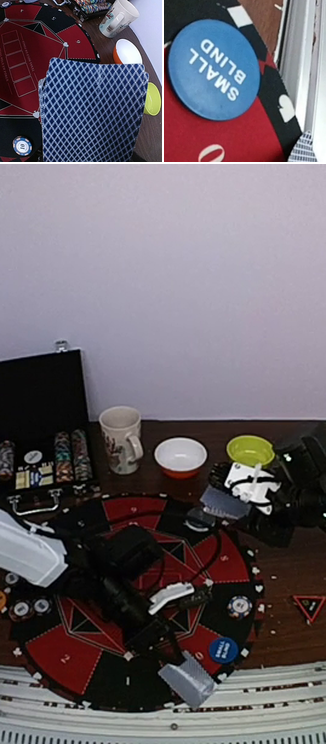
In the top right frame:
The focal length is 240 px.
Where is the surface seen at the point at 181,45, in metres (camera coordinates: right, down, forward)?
(-0.028, -0.016, 0.104)

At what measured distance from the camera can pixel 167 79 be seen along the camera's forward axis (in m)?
0.10

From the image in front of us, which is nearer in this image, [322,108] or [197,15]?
[197,15]

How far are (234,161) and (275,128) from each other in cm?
3.1

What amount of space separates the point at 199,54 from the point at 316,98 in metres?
0.09

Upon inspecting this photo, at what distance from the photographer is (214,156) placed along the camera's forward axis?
104mm

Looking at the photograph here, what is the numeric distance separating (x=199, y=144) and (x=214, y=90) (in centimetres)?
2.5

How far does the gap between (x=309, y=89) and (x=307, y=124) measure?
2.5 centimetres

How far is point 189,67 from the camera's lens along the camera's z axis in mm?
104

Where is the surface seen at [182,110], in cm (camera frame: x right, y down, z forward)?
(-2.7, 1.2, 10.1)

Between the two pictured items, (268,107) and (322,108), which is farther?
(322,108)

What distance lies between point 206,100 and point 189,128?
14mm

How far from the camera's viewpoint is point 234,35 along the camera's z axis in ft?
0.40

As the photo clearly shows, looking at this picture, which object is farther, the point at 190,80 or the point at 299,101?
the point at 299,101

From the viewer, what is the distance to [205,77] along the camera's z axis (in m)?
0.11

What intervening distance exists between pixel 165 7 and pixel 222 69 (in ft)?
0.13

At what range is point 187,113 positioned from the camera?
101mm

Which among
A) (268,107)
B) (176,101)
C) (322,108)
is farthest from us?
(322,108)

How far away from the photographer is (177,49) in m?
0.10

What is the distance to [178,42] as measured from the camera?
103mm

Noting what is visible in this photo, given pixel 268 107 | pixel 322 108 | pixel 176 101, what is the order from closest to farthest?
1. pixel 176 101
2. pixel 268 107
3. pixel 322 108

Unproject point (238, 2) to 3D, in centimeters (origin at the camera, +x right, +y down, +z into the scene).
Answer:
(-0.4, -4.4, 13.2)

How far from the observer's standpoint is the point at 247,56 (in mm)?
122
